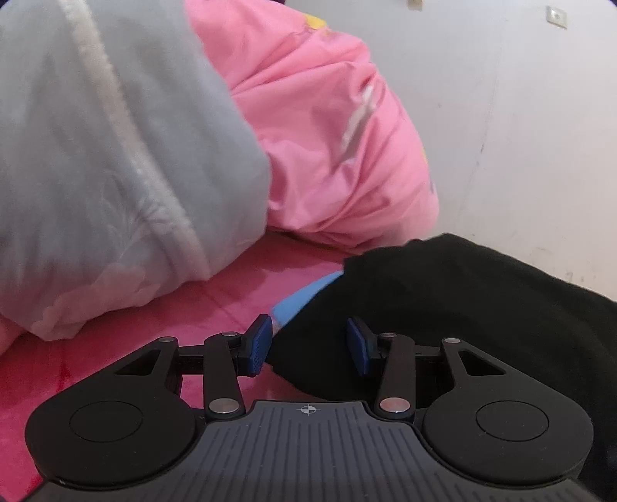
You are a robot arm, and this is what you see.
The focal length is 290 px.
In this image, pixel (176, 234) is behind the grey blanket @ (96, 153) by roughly 5.6 centimeters.
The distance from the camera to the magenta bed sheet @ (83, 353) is 13.1 centimeters.
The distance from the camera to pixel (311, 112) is 23.5 centimeters.
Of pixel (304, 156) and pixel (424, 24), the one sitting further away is pixel (424, 24).
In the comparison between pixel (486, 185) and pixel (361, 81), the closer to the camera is pixel (361, 81).
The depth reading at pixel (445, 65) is 81.9 centimeters.
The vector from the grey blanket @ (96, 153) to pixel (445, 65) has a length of 114.2 centimeters.
